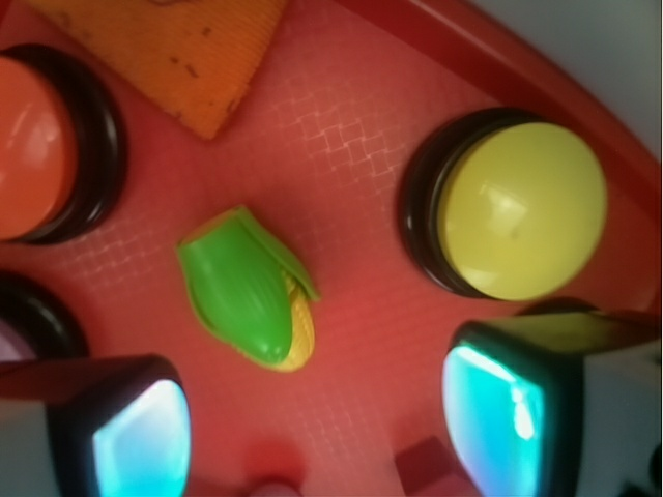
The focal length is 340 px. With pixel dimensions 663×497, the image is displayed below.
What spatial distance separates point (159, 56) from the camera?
114mm

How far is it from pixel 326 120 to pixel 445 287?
0.095m

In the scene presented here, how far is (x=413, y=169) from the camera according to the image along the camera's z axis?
153 millimetres

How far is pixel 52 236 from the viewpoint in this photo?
140mm

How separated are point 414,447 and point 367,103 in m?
0.195

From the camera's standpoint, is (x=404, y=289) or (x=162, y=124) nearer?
(x=162, y=124)

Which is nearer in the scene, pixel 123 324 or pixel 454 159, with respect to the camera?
pixel 454 159

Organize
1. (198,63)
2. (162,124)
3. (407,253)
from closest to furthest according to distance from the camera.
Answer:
(198,63) < (162,124) < (407,253)

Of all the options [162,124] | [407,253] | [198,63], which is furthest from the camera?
[407,253]

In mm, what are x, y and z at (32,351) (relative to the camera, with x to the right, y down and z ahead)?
(-127, 44, 143)

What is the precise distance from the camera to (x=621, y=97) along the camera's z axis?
6.00 inches

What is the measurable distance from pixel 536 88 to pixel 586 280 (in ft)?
0.362

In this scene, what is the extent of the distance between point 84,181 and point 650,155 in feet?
0.862

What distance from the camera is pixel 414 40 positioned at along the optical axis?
0.144 metres

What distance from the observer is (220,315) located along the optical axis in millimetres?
123

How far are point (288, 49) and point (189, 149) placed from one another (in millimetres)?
61

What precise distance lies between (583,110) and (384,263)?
0.116 metres

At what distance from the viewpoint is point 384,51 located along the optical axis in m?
0.146

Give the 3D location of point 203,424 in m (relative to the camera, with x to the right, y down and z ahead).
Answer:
(-0.062, 0.096, 0.187)

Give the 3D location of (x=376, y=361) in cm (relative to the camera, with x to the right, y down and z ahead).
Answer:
(3.4, 5.9, 18.5)

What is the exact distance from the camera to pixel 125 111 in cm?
14.3

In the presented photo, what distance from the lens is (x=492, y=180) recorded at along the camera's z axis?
126 millimetres
